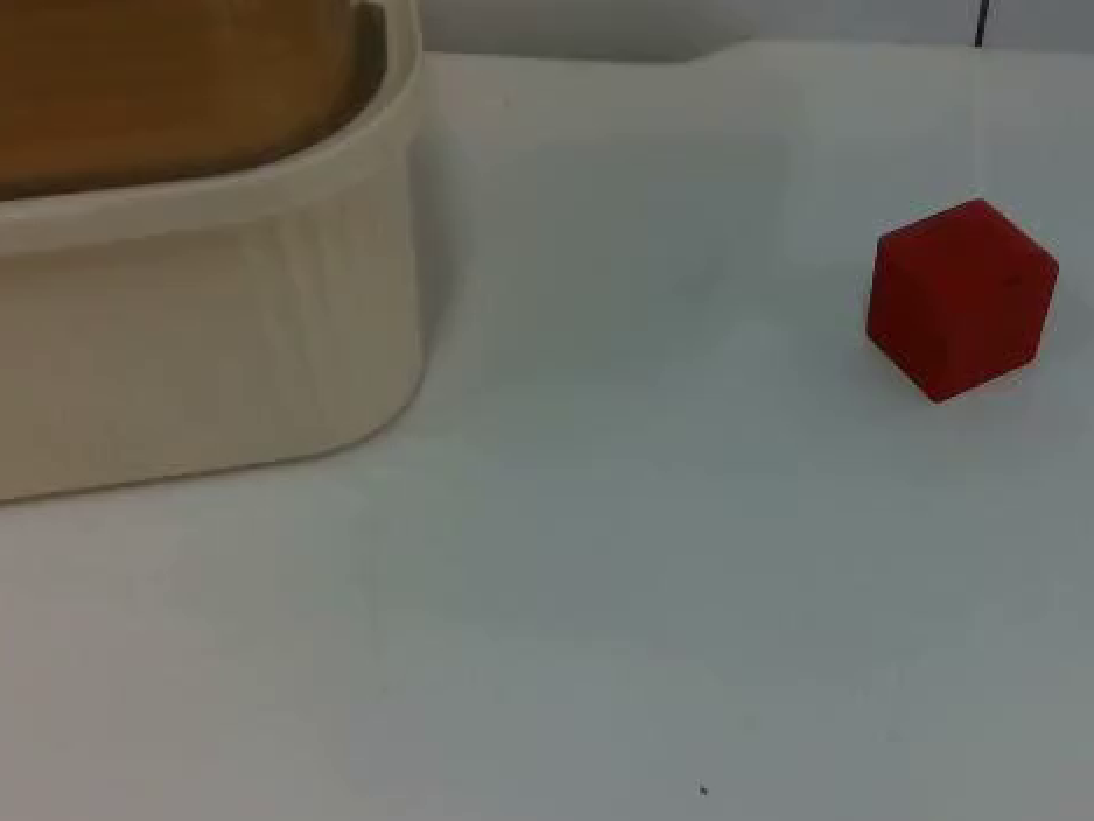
1. If the arm reached for the image centre instead of the red block at <964, 297>, which way would it be off from the red block at <964, 297>, left or right?
Left
2. Which side of the image is free of the red block at <964, 297>, right or left?
Left
3. Which image direction, right or left, takes a centred tool toward the box at <176, 323>?
Left
4. Measuring sideways from the box at <176, 323>, which edge of the frame, left or right, could a ruler reach in the shortest distance?
Left
